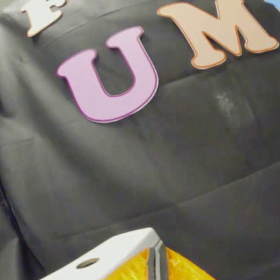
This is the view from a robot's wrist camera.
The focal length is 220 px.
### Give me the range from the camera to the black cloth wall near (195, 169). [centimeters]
56.7

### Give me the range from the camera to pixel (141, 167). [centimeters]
58.3

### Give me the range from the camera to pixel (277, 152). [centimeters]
54.1

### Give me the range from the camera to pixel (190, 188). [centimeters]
56.3

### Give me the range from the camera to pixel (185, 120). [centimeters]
57.9

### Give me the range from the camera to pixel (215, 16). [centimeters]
57.6

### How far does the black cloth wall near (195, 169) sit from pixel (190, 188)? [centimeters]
6.2

